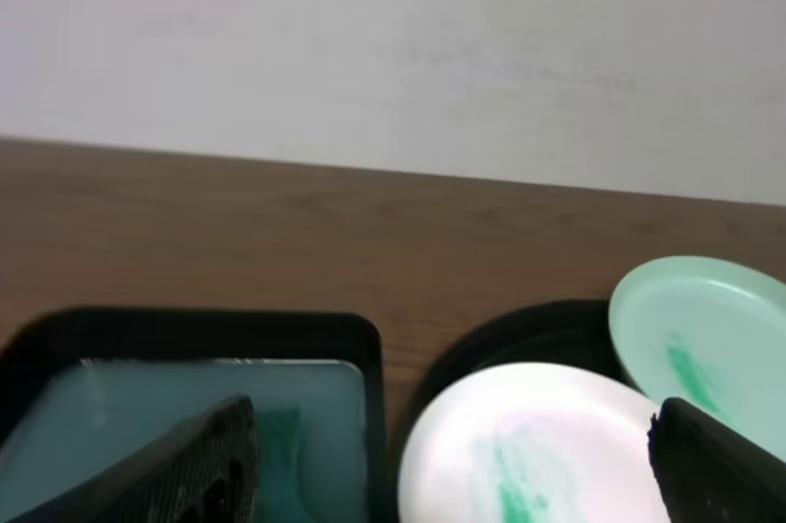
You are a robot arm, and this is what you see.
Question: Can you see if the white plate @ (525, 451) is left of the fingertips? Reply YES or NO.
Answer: NO.

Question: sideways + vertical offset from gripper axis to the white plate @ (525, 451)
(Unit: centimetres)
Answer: The sideways and vertical offset from the gripper's axis to the white plate @ (525, 451) is 4.0 centimetres right and 16.0 centimetres down.

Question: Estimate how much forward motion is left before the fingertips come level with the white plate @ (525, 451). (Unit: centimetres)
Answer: The remaining forward travel before the fingers are even with the white plate @ (525, 451) is 13.5 centimetres.

